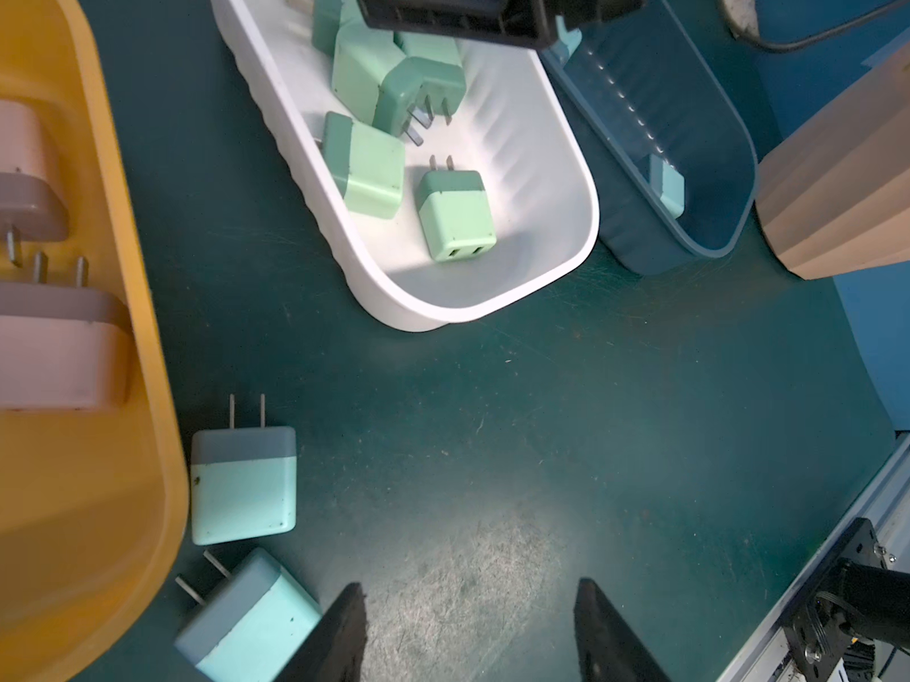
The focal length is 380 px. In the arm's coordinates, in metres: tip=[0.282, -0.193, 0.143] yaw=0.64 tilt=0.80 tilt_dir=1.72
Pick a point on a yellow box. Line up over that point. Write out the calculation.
Yellow box: at (58, 491)
Spot straight below the gripper: (368, 513)
Offset right in the picture: about -0.127 m
Offset up in the picture: about 0.016 m
Picture right, in the arm's axes = (cos(yaw), sin(yaw)) = (cos(0.64), sin(0.64)) = (0.802, 0.597)
Picture up, in the arm's axes = (-sin(yaw), cos(yaw)) = (-0.597, 0.802)
Move = offset right * picture right + offset up * picture up = -0.127 * (0.802, 0.597) + 0.016 * (-0.597, 0.802) = (-0.111, -0.063) m
Goal = tip + move = (0.282, -0.193) + (-0.111, -0.063) = (0.171, -0.256) m
Distance to move = sqrt((-0.111)^2 + (-0.063)^2) = 0.128 m
Lined up to begin with (within 0.02 m)? 0.128 >= 0.02, so no
